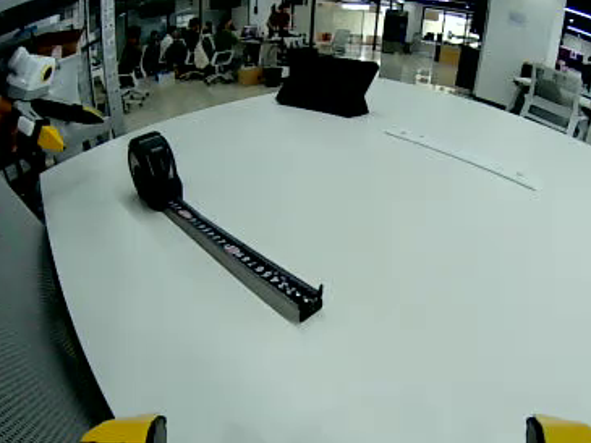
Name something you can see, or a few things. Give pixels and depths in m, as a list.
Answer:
- blade [243,257]: 0.303 m
- case [154,167]: 0.385 m

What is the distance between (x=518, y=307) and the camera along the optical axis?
253mm

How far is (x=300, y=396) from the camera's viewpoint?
0.199m

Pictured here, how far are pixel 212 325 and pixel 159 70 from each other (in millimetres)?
5489

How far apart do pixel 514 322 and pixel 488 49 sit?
523.7 cm

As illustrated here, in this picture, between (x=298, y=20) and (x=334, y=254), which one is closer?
(x=334, y=254)

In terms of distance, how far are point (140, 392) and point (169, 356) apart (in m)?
0.036

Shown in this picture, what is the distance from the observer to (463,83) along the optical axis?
15.081 feet

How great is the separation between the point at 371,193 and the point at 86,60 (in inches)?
62.67

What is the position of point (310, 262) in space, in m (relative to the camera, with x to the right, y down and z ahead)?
(0.013, 0.038, 0.314)

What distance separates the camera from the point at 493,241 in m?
0.339

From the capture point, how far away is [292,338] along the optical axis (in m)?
0.241

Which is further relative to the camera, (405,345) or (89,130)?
(89,130)

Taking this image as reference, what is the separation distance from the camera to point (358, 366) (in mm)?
217

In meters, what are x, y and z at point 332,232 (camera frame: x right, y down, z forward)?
(0.039, 0.011, 0.356)

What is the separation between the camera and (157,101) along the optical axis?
4092 mm

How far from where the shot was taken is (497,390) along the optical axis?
0.188 m

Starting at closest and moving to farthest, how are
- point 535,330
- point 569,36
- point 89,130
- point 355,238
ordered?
point 535,330 → point 355,238 → point 89,130 → point 569,36
